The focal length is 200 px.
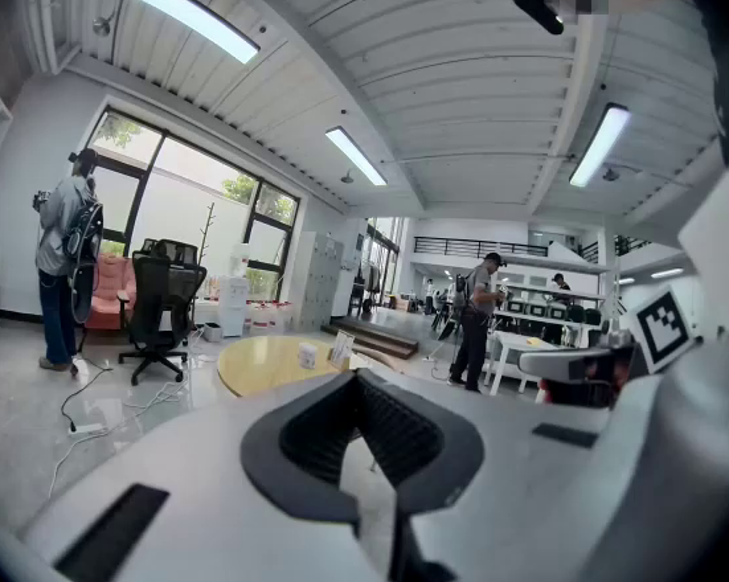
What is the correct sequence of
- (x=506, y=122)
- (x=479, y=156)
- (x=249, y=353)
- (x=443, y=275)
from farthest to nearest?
(x=443, y=275)
(x=479, y=156)
(x=506, y=122)
(x=249, y=353)

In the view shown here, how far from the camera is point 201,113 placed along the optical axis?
152.1cm

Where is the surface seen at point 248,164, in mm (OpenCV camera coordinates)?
(-1865, -2016, 2518)

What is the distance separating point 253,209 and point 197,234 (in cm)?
105.2

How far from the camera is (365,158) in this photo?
2095mm

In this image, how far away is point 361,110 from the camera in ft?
4.877

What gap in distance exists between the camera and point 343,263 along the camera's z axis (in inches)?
176.00

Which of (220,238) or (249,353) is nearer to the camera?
(249,353)

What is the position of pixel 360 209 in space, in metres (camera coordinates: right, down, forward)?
(-0.081, -1.948, 4.515)

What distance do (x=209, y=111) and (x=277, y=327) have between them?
3336mm

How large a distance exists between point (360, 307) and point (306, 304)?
2019 mm

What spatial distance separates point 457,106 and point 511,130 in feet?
2.215

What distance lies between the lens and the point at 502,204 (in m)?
3.103

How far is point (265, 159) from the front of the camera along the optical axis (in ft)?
8.435

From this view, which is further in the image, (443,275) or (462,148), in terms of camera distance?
(443,275)

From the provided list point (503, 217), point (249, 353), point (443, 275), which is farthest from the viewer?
point (443, 275)

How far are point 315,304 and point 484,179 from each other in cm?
363.0

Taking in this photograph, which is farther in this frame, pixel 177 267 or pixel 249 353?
pixel 177 267

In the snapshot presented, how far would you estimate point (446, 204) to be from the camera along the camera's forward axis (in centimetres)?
360.4

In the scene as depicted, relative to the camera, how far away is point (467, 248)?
204.40 inches

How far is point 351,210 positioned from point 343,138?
291.7 cm

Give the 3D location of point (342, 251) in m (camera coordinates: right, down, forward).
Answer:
(-0.479, -0.838, 4.184)

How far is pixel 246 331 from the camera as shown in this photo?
274.6 centimetres
